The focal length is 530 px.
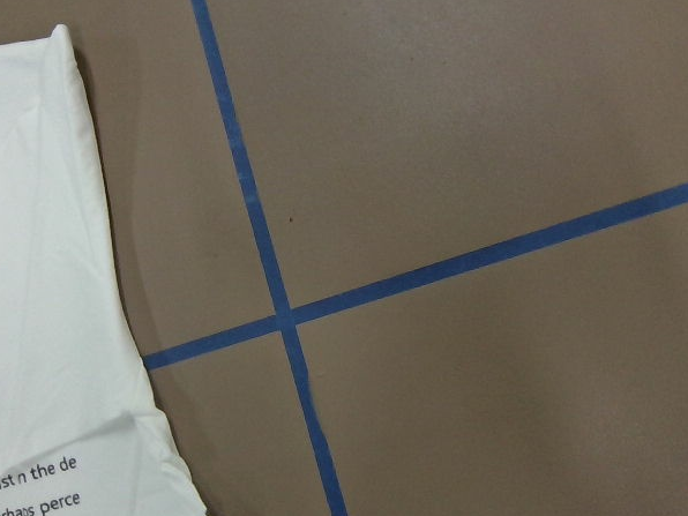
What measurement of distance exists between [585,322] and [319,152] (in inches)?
7.04

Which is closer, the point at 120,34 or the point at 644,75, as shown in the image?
the point at 644,75

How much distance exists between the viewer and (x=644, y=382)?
278 mm

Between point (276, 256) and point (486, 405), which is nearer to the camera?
point (486, 405)

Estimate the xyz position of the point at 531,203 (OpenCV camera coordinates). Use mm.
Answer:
(103, -30, 294)

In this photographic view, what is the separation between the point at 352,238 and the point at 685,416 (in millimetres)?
197

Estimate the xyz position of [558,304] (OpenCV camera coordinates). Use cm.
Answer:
(11.6, 2.5, 28.9)

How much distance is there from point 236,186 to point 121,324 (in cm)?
11.6

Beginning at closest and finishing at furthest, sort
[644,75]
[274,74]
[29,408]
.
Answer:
[644,75]
[274,74]
[29,408]

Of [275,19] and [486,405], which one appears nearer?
[486,405]

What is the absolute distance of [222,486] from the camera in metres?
0.328

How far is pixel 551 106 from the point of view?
11.57 inches

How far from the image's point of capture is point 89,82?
366 mm

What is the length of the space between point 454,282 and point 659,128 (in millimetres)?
134

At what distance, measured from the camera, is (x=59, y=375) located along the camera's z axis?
352mm

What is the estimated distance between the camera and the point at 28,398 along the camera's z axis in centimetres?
35.6

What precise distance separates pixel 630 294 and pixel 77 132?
0.348 metres

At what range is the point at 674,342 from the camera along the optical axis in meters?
0.275

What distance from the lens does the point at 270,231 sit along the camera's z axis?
329 mm

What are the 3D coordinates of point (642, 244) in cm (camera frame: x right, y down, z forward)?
(15.7, -0.7, 28.1)

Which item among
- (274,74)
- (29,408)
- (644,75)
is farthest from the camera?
(29,408)

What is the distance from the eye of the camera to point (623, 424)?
27.9cm

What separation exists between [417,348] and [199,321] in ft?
0.451
